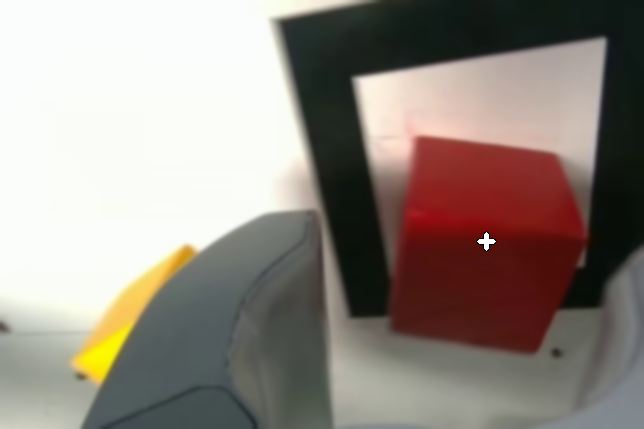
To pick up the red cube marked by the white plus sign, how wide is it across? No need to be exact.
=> about 40 mm
